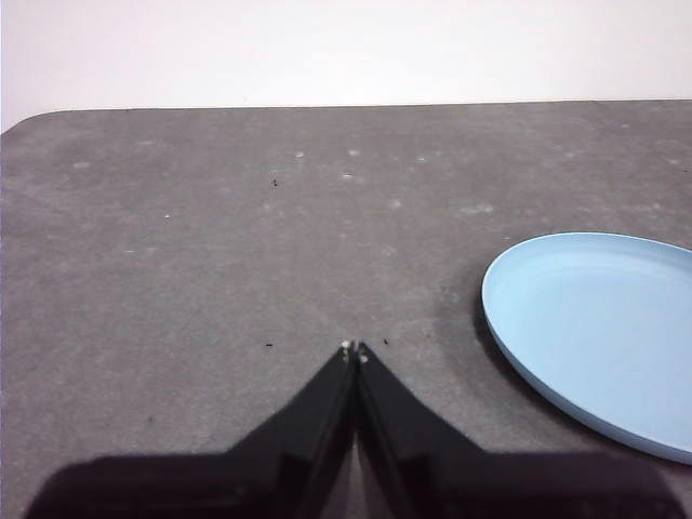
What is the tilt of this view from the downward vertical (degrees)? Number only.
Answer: 57
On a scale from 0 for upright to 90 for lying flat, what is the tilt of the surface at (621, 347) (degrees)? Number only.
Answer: 89
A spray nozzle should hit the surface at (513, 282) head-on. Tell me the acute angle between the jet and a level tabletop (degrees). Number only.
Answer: 54
